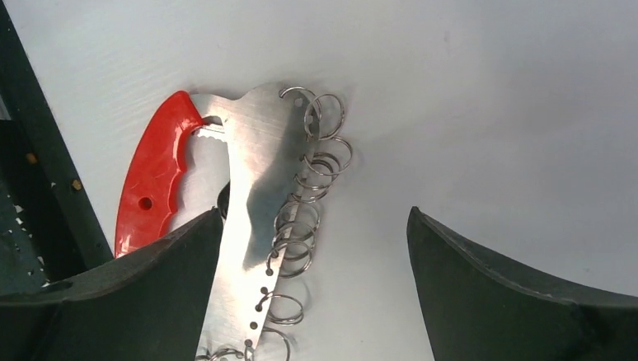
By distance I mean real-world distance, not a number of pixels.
est. distance pixel x=227, y=253 to pixel x=109, y=44:
4.9 inches
est. distance pixel x=24, y=103 to pixel x=306, y=334:
8.0 inches
est. distance pixel x=525, y=277 to pixel x=28, y=171:
9.4 inches
